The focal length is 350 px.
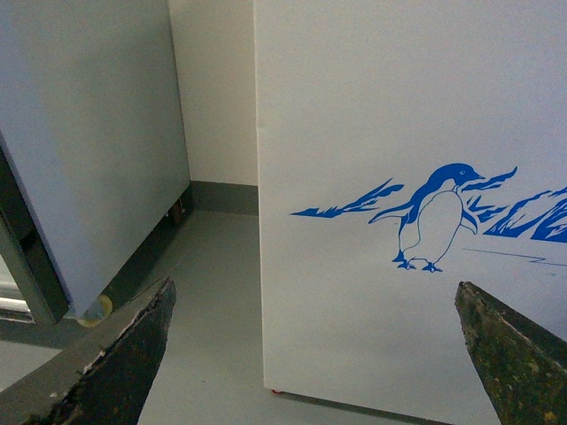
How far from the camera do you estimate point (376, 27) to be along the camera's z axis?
28.8 cm

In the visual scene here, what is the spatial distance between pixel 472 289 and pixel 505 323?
14 mm

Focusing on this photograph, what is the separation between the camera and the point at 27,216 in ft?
1.69

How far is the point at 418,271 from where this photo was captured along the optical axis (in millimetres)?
397

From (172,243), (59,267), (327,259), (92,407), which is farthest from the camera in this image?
(172,243)

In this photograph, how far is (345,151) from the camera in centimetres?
34.4

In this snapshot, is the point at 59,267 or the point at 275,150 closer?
the point at 275,150

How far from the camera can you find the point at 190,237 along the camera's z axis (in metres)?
0.97

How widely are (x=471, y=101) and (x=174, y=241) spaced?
0.81 meters

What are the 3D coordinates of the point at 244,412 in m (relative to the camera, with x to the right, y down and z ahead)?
(-0.063, 0.321, 0.580)

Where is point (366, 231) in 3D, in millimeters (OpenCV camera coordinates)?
(90, 15, 384)

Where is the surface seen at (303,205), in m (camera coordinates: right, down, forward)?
(0.022, -0.013, 0.384)

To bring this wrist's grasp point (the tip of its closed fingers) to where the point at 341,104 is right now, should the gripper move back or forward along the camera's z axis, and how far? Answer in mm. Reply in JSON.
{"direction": "forward", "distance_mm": 221}

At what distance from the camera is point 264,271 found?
44.2 cm

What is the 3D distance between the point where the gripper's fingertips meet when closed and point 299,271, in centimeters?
33.3

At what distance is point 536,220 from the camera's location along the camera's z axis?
1.121 ft

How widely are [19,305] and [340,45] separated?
666 mm

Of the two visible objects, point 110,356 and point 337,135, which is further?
point 337,135

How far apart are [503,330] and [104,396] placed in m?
0.09

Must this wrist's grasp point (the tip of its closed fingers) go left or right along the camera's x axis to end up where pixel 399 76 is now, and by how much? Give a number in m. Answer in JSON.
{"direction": "right", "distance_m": 0.091}

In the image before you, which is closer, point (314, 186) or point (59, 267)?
point (314, 186)

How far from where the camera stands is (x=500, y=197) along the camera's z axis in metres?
0.34

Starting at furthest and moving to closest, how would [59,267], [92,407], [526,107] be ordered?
[59,267] → [526,107] → [92,407]

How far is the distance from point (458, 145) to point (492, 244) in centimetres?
11.7

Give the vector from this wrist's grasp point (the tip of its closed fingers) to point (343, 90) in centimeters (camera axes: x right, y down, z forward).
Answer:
(4.5, -13.5, 21.4)

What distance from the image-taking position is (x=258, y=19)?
0.30 metres

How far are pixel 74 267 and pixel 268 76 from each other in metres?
0.52
